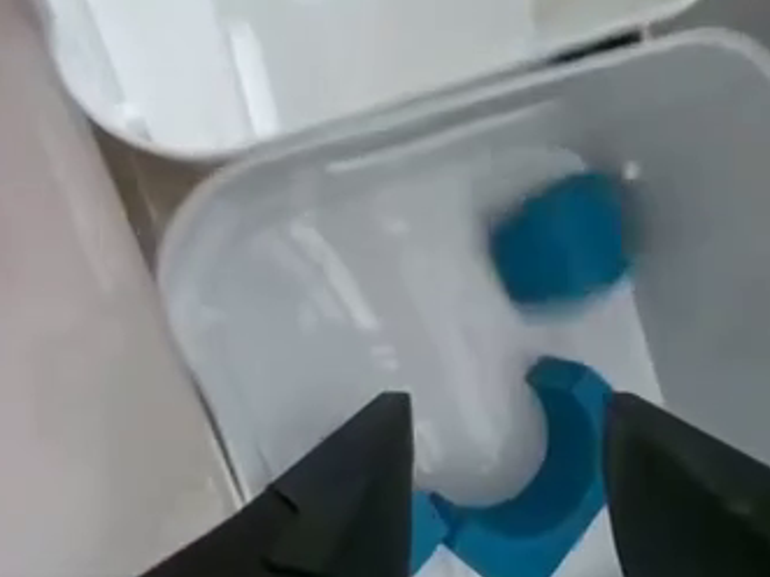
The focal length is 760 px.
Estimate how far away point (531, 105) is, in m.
0.17
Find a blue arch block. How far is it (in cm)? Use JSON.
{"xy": [510, 515], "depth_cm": 21.7}
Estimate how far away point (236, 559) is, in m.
0.06
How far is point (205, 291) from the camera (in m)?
0.20
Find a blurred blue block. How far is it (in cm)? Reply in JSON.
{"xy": [564, 243], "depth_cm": 21.7}
